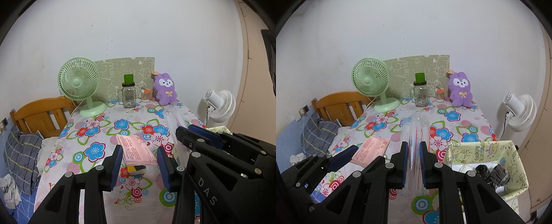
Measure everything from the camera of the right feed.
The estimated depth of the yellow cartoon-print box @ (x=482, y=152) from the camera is 223mm.
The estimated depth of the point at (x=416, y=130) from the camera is 140mm.
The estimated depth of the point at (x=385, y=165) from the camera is 78mm.
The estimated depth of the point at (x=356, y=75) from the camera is 455mm.
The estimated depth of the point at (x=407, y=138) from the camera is 132mm.
